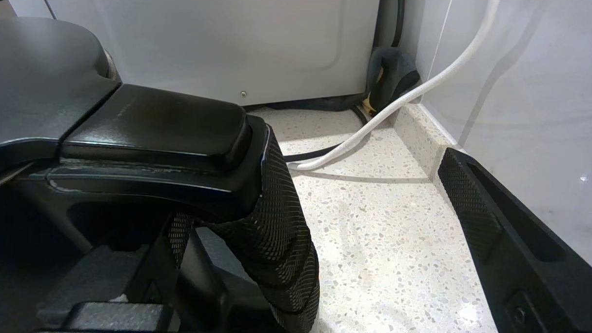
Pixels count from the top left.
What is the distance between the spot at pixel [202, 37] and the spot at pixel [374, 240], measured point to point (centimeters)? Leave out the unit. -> 23.3
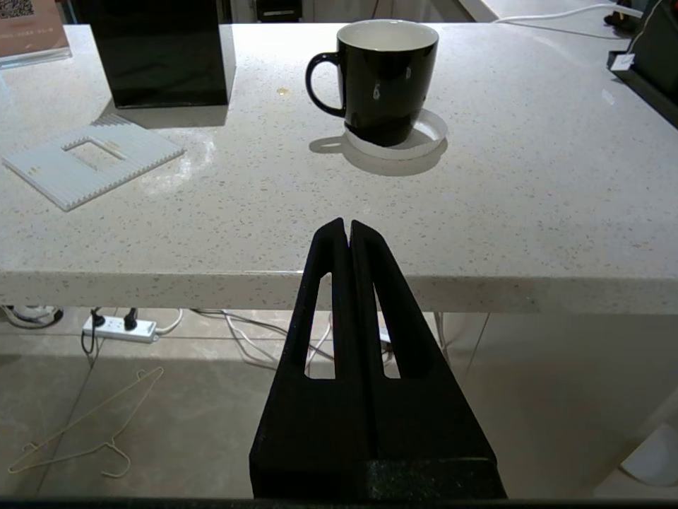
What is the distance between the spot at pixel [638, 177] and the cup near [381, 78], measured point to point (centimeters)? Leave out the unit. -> 26.0
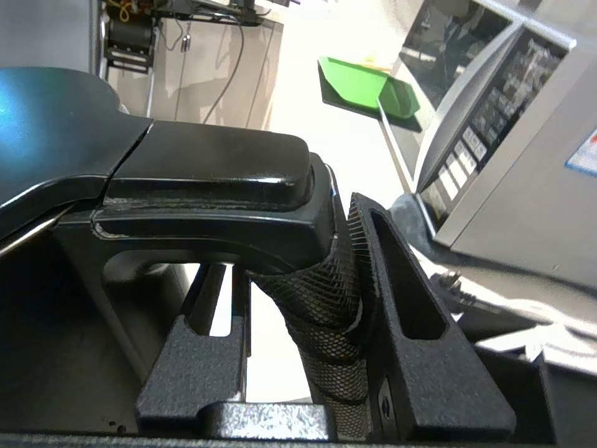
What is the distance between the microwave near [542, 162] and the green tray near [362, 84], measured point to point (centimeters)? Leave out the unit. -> 57.5
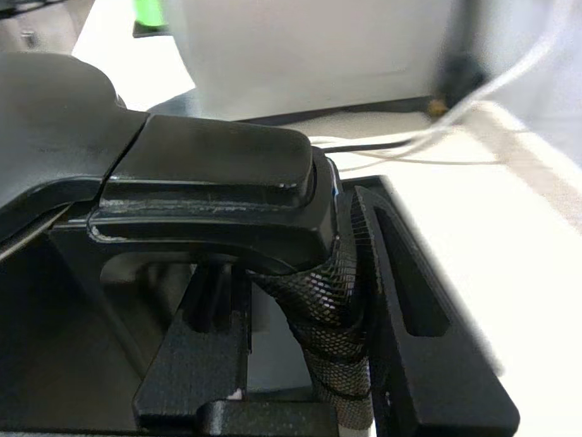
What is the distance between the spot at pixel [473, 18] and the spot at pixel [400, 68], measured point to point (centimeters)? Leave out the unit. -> 10.4
